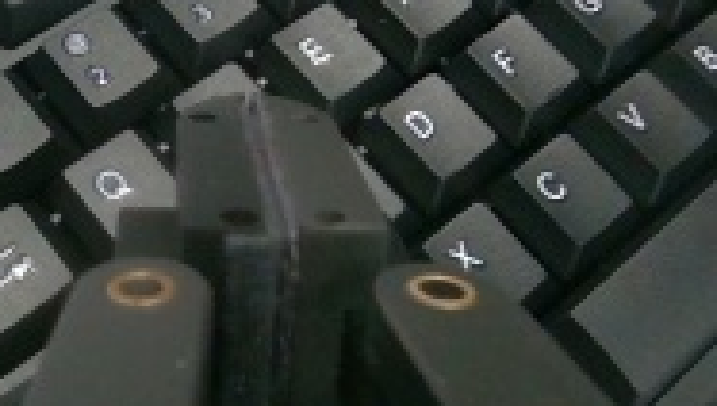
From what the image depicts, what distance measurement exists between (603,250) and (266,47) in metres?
0.057

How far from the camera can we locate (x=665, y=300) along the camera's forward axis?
12.6cm

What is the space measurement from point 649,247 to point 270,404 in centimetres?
6.7

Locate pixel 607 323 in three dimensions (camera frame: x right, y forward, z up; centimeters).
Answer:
(3.3, 12.1, -1.7)

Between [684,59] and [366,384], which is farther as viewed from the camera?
[684,59]

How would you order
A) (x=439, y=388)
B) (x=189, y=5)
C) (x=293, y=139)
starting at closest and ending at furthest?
(x=439, y=388)
(x=293, y=139)
(x=189, y=5)

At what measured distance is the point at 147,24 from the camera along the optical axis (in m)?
0.125

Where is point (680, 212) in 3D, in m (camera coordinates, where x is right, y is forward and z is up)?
(0.046, 0.135, -0.002)

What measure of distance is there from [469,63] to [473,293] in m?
0.060

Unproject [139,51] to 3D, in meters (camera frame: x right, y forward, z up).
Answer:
(-0.032, 0.119, 0.022)

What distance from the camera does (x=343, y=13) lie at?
13.7 centimetres

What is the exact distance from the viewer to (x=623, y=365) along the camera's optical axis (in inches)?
4.69

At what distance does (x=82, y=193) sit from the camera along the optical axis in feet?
0.353

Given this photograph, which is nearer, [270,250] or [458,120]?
[270,250]

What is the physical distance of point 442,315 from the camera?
0.077 metres

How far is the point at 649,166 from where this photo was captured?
13.3 centimetres

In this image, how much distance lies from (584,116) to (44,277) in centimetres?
8.3

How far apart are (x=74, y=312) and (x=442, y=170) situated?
6.5 centimetres

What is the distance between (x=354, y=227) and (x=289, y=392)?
1.9 centimetres

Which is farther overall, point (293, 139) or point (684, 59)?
point (684, 59)

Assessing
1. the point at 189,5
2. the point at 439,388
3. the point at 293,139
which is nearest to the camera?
the point at 439,388

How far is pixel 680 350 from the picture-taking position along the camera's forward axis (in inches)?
4.84

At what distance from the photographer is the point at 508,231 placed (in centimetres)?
12.2
